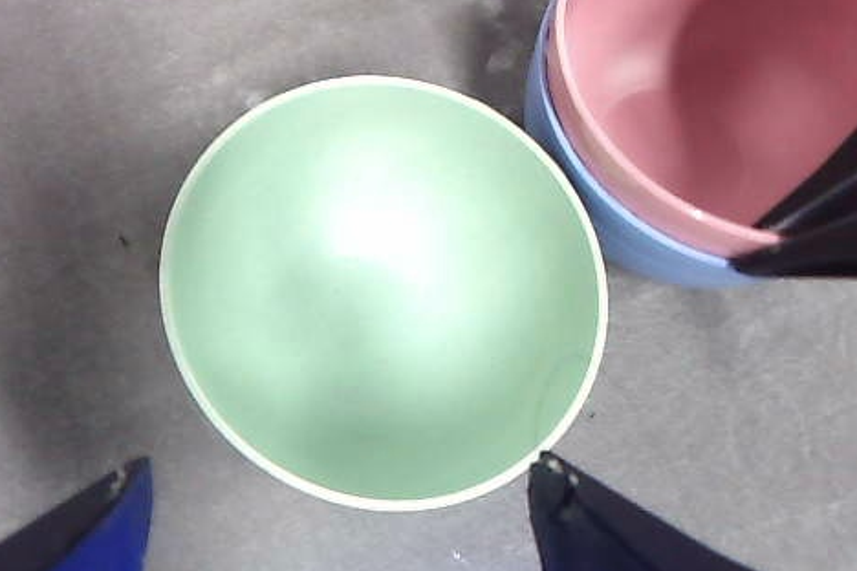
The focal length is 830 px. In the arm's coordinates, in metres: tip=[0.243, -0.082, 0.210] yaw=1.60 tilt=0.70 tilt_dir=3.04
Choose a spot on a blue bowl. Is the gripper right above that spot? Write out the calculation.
Blue bowl: at (625, 240)
Spot straight below the gripper: (291, 567)
Offset right in the image ≈ 0.116 m
Offset up in the image ≈ 0.111 m
Image right, in the arm's axes = (cos(yaw), sin(yaw)) = (cos(1.60), sin(1.60)) = (-0.029, 1.000)
Image up, in the arm's axes = (-sin(yaw), cos(yaw)) = (-1.000, -0.029)
Move = offset right * image right + offset up * image up = 0.116 * (-0.029, 1.000) + 0.111 * (-1.000, -0.029) = (-0.114, 0.113) m
Goal = tip + move = (0.243, -0.082) + (-0.114, 0.113) = (0.129, 0.031) m
Distance to move = sqrt((-0.114)^2 + 0.113^2) = 0.161 m
Lined up (within 0.02 m)? 0.161 >= 0.02, so no
